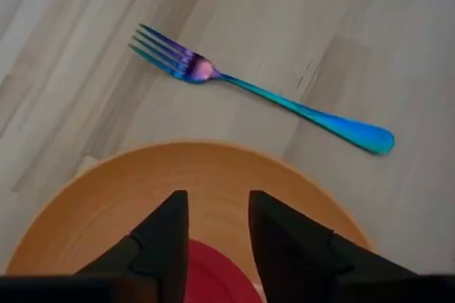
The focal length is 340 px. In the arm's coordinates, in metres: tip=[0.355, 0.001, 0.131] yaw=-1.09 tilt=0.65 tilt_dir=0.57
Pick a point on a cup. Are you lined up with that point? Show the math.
Cup: at (219, 296)
Going straight down, the gripper lands at: (218, 234)
Gap right in the picture ≈ -0.001 m
Gap up in the picture ≈ -0.040 m
Picture right, in the arm's axes = (cos(yaw), sin(yaw)) = (cos(-1.09), sin(-1.09)) = (0.462, -0.887)
Picture up, in the arm's axes = (-sin(yaw), cos(yaw)) = (0.887, 0.462)
Move = gap right × picture right + gap up × picture up = -0.001 × (0.462, -0.887) + (-0.040) × (0.887, 0.462) = (-0.036, -0.018) m
Goal = tip + move = (0.355, 0.001) + (-0.036, -0.018) = (0.319, -0.017) m
Distance to move = √((-0.036)² + (-0.018)²) = 0.040 m
Lined up (within 0.02 m)? 0.040 ≥ 0.02, so no
